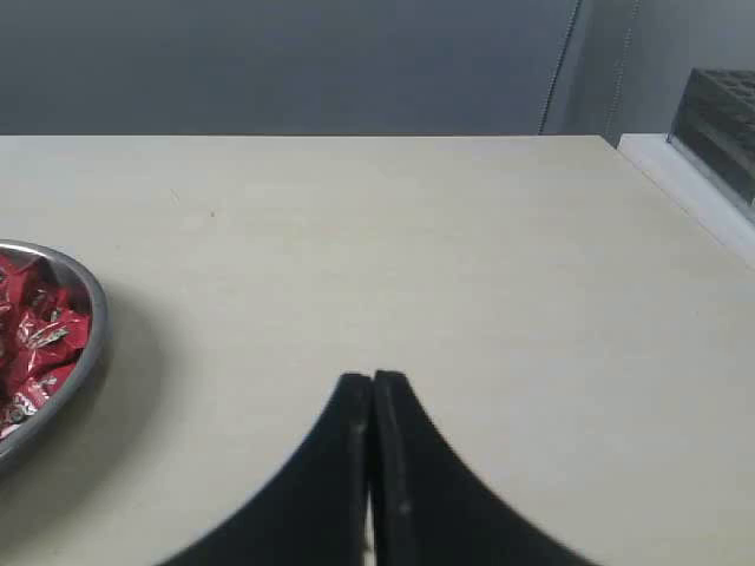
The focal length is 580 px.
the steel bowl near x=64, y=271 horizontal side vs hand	left
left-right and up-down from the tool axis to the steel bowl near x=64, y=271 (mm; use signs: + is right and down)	[-203, 72]
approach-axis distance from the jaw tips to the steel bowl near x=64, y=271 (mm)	263
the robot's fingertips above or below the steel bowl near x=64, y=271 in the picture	below
